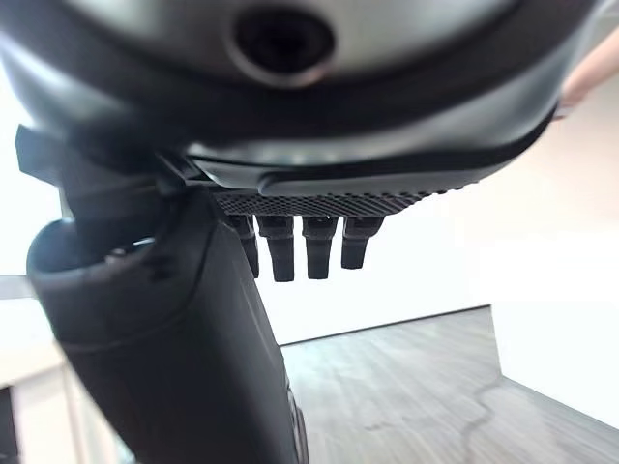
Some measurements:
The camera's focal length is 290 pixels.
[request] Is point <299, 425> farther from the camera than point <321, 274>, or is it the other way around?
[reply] point <321, 274>
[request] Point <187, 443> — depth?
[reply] approx. 6.1 cm
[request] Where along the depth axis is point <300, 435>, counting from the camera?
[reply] approx. 11.7 cm
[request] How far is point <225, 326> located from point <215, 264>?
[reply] approx. 1.4 cm
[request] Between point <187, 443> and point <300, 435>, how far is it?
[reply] approx. 6.9 cm
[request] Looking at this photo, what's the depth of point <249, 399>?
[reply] approx. 6.8 cm
